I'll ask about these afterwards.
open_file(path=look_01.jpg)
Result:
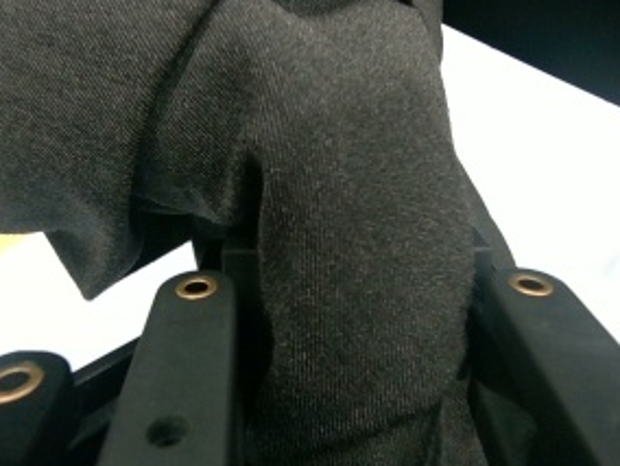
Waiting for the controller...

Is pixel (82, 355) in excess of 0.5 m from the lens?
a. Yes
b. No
b.
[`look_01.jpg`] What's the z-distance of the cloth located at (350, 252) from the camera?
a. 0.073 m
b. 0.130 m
a.
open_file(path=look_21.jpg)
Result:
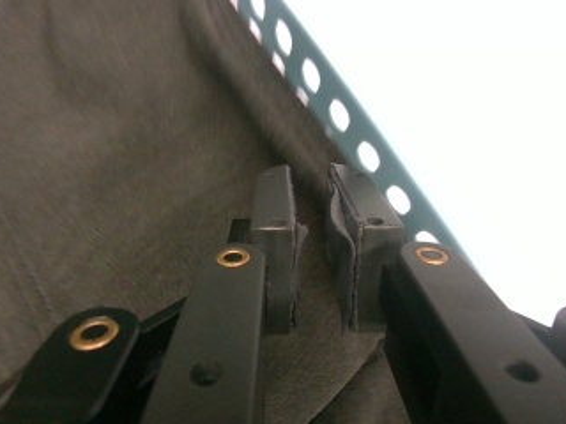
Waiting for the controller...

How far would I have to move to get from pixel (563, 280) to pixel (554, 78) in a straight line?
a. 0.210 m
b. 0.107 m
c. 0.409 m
b.
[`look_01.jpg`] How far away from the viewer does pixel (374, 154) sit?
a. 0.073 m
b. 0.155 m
a.
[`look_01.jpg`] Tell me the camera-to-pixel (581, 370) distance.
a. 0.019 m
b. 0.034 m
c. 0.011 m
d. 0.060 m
d.
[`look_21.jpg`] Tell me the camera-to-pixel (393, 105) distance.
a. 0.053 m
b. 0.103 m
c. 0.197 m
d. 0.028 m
c.
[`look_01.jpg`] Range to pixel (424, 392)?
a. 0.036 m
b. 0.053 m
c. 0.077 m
c.
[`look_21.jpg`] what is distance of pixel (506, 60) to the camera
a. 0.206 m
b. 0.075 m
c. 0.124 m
a.
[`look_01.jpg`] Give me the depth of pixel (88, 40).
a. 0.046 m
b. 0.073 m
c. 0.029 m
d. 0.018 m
b.
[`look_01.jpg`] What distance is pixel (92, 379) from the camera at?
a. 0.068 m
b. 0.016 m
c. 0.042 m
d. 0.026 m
a.
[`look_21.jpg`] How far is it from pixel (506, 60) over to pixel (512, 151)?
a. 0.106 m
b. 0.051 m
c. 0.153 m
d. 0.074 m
b.
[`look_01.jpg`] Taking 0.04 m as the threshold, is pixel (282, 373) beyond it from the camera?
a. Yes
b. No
a.
